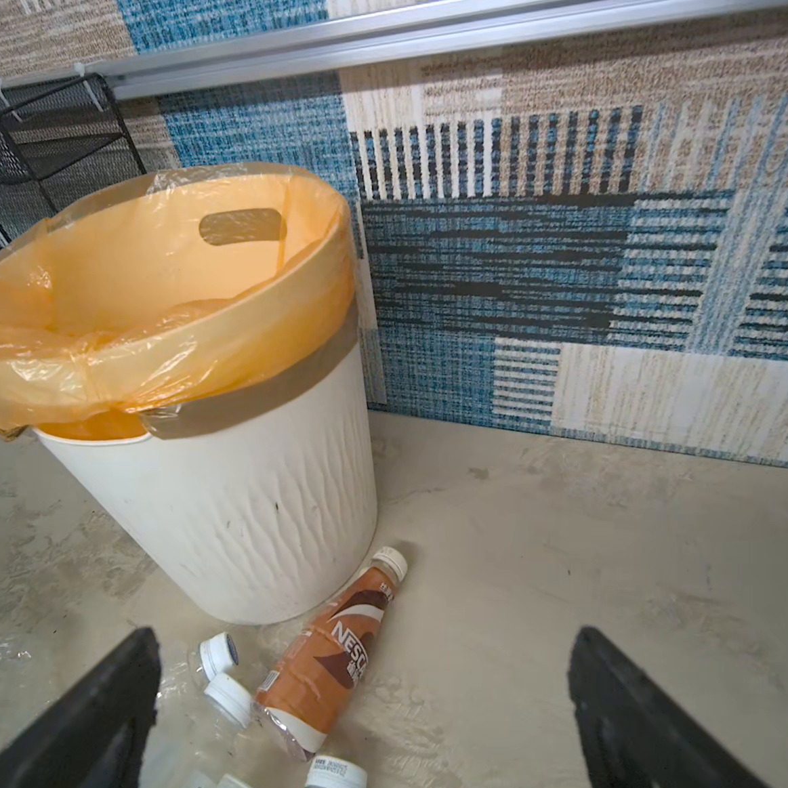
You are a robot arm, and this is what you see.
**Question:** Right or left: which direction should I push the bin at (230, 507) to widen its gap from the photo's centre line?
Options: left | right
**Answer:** left

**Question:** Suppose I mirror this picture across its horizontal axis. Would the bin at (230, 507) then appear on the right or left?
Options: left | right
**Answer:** left

